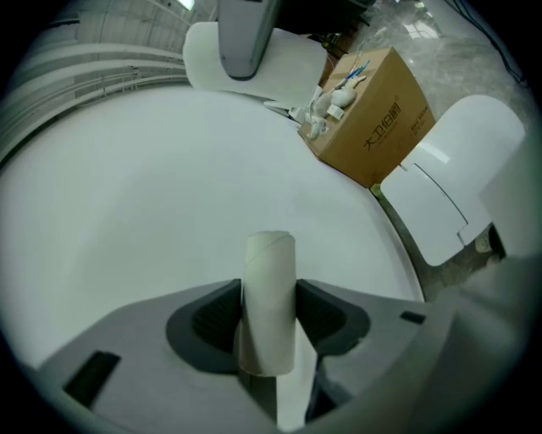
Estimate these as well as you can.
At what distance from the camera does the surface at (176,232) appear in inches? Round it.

7 inches.

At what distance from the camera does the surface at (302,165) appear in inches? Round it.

21 inches.

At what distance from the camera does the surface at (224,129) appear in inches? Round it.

19 inches.

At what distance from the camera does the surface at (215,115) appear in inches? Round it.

22 inches.

